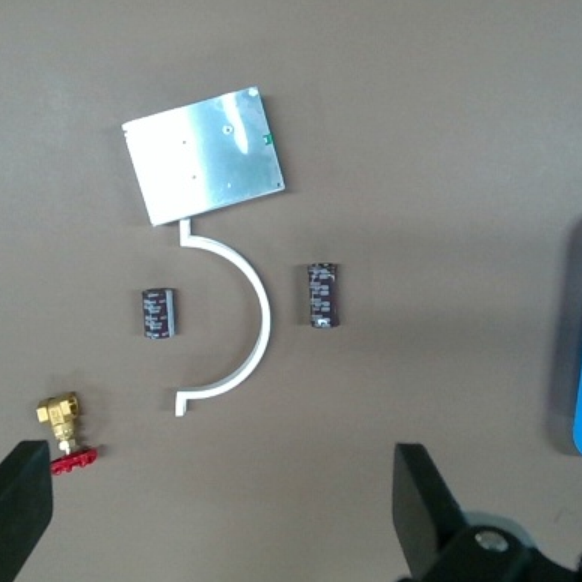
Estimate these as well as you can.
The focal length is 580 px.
The gripper's maximum opening is 5.2 cm. Is the silver metal plate @ column 204, row 155 too wide to go between the fingers? Yes or no?
yes
camera frame: the location of the white curved bracket @ column 195, row 242 relative to the silver metal plate @ column 204, row 155, as left/right, up/down, forward/back distances? In cm, please.
1.1 cm to the left / 8.0 cm down / 2.5 cm forward
